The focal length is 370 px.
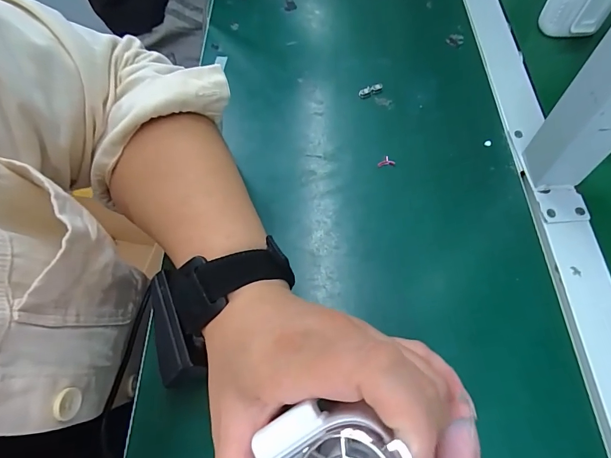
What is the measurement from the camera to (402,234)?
29.6 centimetres

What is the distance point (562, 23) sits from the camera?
0.381 meters

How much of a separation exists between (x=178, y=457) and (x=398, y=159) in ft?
0.900

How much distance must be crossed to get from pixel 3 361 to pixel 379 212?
9.66 inches

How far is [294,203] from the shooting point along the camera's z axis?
12.28 inches

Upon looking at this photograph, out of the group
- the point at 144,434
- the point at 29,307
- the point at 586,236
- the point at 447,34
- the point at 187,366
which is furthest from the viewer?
the point at 447,34

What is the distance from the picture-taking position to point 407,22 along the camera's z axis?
41.2 centimetres

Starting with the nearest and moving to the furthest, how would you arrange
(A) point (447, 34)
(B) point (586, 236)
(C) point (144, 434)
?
(C) point (144, 434), (B) point (586, 236), (A) point (447, 34)

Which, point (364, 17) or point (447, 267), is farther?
point (364, 17)

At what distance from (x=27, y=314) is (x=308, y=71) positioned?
0.311 metres

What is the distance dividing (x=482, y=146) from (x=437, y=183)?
61 millimetres

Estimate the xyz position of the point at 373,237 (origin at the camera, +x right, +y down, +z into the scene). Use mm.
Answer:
(56, 7, 297)

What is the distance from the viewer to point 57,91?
234 millimetres

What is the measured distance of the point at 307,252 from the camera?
29.2cm

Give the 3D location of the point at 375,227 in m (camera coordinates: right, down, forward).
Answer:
(0.058, -0.001, 0.301)

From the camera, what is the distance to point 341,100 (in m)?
0.364

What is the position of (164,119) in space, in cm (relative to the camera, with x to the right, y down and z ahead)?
(-9.3, -7.3, 26.0)

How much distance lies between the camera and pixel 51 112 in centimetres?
23.3

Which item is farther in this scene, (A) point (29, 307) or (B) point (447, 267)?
(B) point (447, 267)

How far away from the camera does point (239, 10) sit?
0.433m

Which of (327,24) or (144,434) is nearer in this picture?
(144,434)

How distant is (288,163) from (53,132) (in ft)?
0.537

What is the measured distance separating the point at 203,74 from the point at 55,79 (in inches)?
3.30
